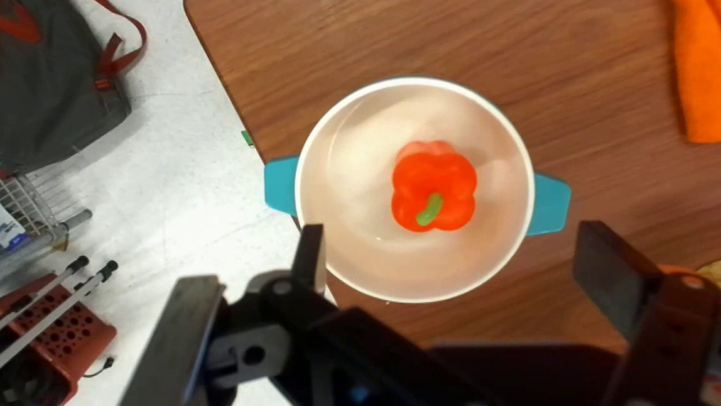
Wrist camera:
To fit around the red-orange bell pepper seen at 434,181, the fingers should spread two inches.
